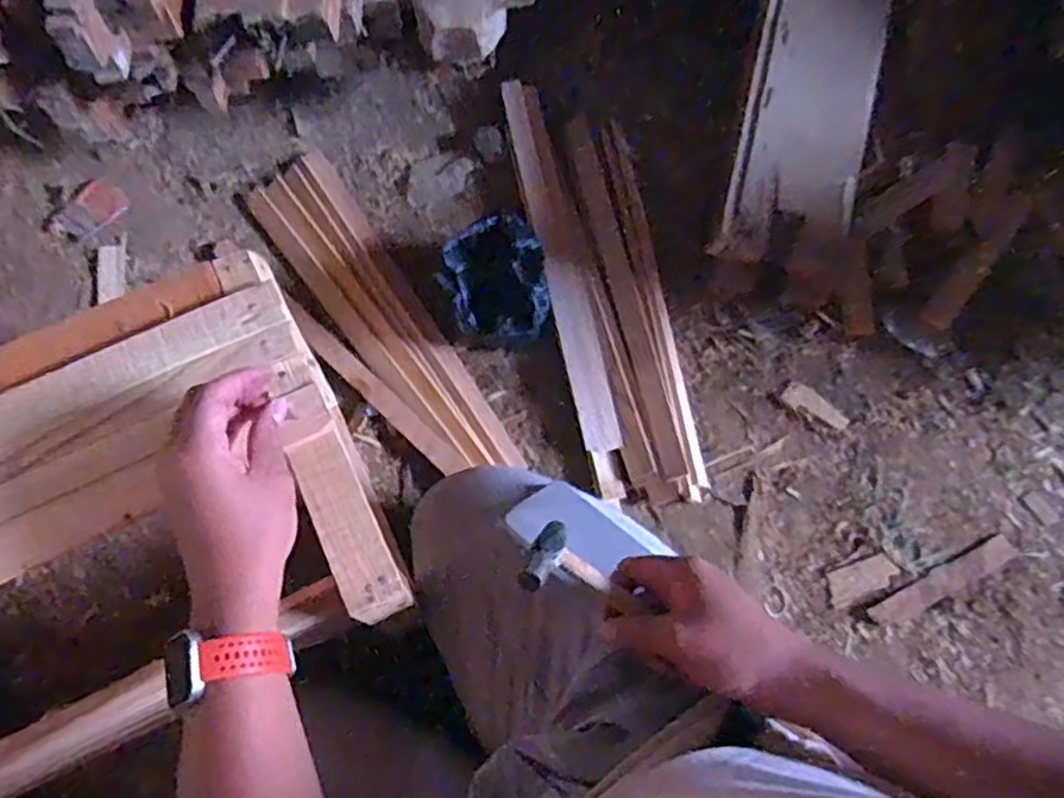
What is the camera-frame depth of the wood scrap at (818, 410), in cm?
88.0
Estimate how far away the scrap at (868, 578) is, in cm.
81.6
